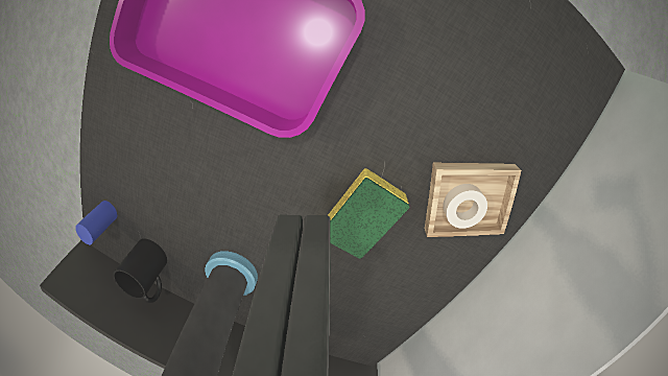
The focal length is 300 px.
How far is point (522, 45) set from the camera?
28.3 cm

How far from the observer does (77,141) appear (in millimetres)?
1272

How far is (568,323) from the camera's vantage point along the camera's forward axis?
0.267 m

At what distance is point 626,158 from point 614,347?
23.9 cm

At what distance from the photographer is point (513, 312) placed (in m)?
0.365

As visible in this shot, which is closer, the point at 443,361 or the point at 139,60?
the point at 139,60

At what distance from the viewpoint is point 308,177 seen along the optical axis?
38.7 centimetres

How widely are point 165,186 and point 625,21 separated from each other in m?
1.863

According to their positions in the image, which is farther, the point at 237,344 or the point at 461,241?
the point at 237,344

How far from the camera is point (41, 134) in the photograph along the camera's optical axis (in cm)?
125.8

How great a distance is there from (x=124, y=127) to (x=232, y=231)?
0.231 metres

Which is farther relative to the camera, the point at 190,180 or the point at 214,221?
the point at 214,221

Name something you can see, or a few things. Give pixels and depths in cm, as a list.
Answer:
- tray [241, 53]: 31.2 cm
- sponge [365, 213]: 37.0 cm
- mug [142, 269]: 41.5 cm
- cylinder [96, 222]: 39.2 cm

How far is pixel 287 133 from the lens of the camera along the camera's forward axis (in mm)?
311

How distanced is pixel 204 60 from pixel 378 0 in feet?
0.698

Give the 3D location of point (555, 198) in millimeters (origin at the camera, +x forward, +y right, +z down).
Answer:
(376, 342, 17)

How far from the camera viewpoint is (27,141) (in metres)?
1.288

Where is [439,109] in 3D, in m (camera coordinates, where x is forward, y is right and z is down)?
(0.332, 0.125, -0.093)
